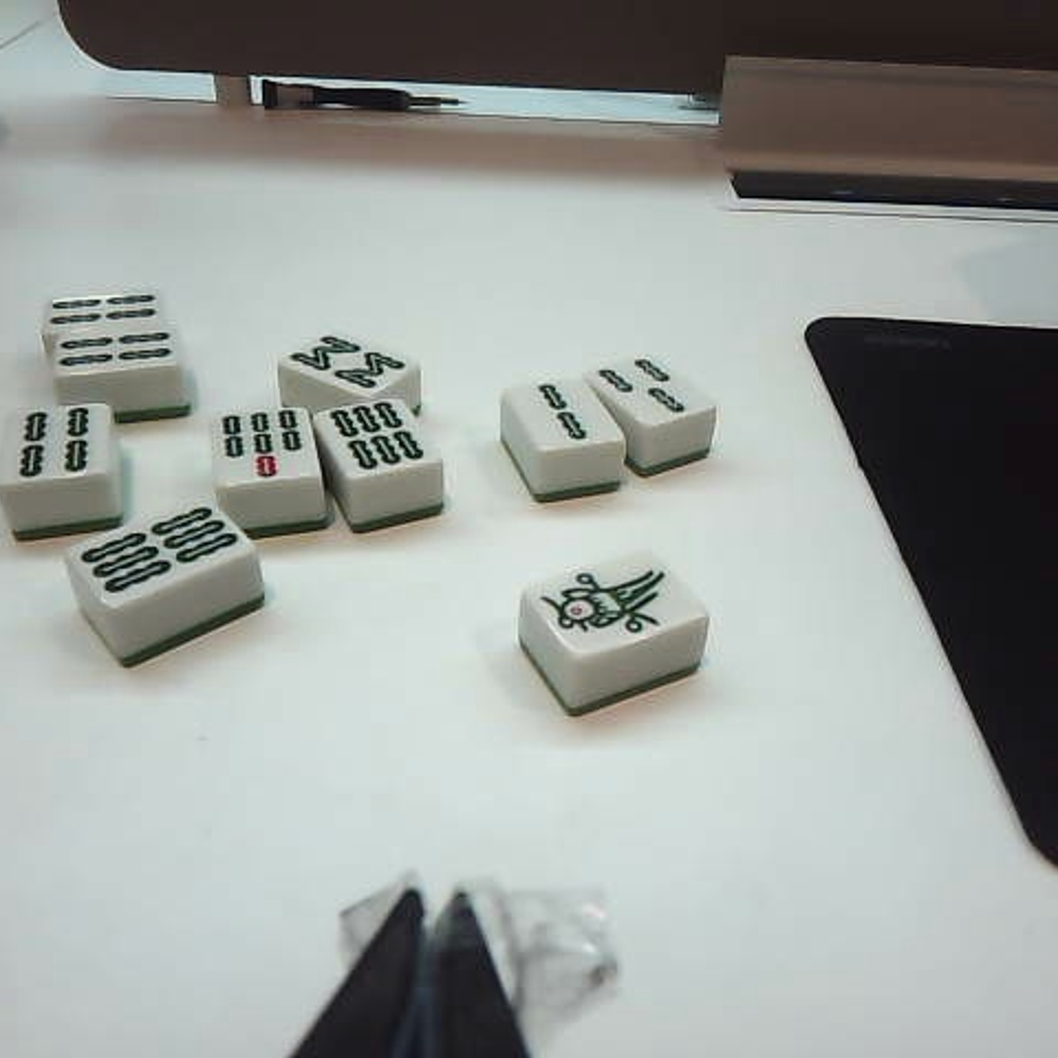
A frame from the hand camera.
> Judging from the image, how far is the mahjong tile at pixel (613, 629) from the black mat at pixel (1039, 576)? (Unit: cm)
15.1
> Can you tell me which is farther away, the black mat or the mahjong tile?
black mat
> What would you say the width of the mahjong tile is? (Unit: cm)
4.8
